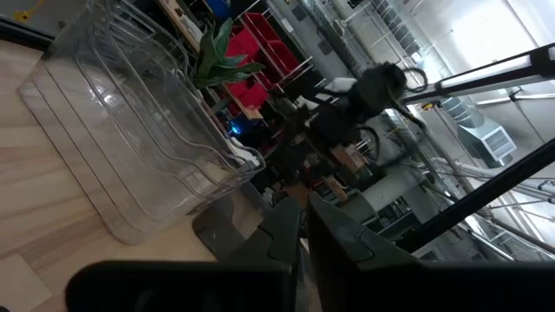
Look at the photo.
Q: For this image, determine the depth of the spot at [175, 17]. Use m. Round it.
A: 2.3 m
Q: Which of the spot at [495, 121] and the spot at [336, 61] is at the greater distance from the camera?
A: The spot at [336, 61]
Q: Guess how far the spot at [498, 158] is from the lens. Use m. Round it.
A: 3.0 m
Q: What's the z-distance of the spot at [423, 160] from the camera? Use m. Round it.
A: 4.3 m
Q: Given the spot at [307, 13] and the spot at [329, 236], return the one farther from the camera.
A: The spot at [307, 13]
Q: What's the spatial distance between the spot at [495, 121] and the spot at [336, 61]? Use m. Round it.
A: 2.3 m
